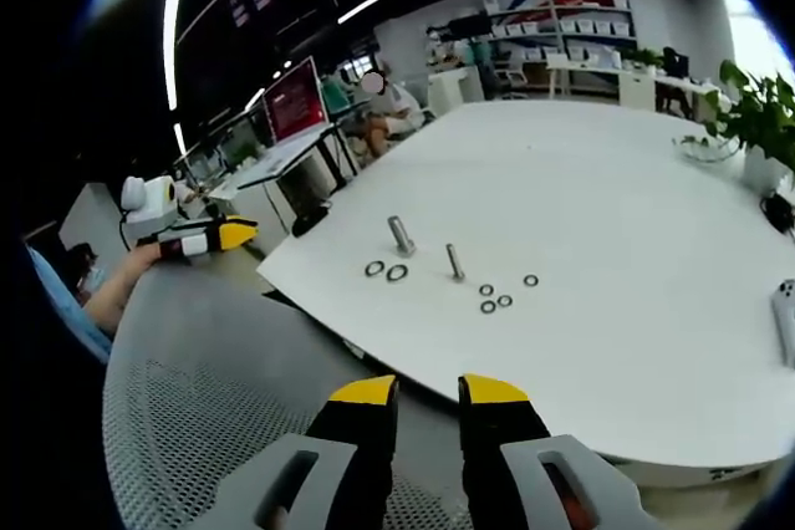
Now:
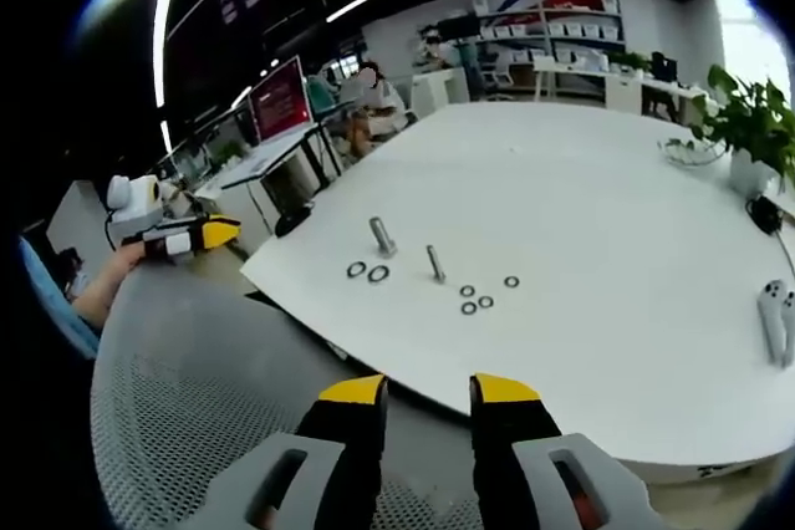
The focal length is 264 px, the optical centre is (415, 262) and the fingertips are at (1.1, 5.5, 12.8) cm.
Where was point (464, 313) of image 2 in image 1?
[483, 311]
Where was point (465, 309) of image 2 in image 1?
[484, 307]
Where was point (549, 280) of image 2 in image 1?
[566, 278]
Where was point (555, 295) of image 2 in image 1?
[573, 293]
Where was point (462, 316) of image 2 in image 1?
[480, 315]
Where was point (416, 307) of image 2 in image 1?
[434, 306]
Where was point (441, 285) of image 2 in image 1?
[460, 284]
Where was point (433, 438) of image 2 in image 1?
[450, 438]
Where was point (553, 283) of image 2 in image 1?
[570, 281]
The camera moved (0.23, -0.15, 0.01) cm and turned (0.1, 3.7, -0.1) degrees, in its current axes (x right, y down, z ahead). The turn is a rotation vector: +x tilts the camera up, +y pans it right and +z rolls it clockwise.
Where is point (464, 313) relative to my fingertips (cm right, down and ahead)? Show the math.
In image 1: (483, 311)
Lens distortion: small
With the camera's turn undone = (483, 311) rotated by (-0.1, -3.7, 0.1) degrees = (465, 311)
Parallax in y = 311 - 313 = -2 px, too small to triangulate
Depth: about 31.6 cm
Right of the camera = (x - centre x) * depth / focal length = (464 - 415) * 31.6 / 264 = 5.9 cm
Down from the camera = (y - centre y) * depth / focal length = (313 - 262) * 31.6 / 264 = 6.1 cm
From the fingertips = (right, down, depth) - fingertips = (5.9, 6.1, 31.6) - (1.1, 5.5, 12.8) = (4.8, 0.6, 18.8) cm
Between the fingers? no
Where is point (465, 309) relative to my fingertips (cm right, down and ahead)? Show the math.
In image 1: (484, 307)
Lens distortion: small
With the camera's turn undone = (484, 307) rotated by (-0.1, -3.7, 0.1) degrees = (466, 307)
Parallax in y = 307 - 309 = -2 px, too small to triangulate
Depth: about 31.9 cm
Right of the camera: about 6.2 cm
Down from the camera: about 5.8 cm
From the fingertips = (right, down, depth) - fingertips = (6.2, 5.8, 31.9) - (1.1, 5.5, 12.8) = (5.1, 0.3, 19.1) cm
Between the fingers? no
